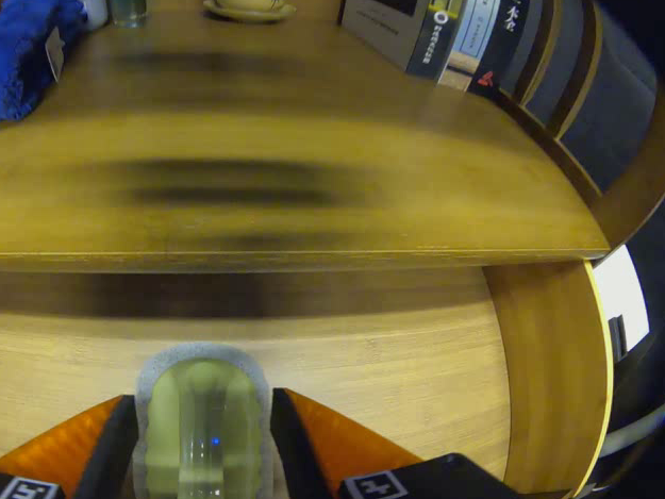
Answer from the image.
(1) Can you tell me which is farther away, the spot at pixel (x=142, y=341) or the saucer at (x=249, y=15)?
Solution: The saucer at (x=249, y=15)
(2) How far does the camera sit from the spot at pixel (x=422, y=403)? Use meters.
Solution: Roughly 0.194 meters
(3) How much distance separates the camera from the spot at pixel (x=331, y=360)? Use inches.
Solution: Roughly 7.7 inches
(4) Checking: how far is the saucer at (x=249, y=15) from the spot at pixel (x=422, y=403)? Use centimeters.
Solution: Roughly 37.9 centimeters
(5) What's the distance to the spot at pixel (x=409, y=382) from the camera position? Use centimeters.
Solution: Roughly 20.0 centimeters
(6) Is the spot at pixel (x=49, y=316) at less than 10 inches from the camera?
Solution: Yep
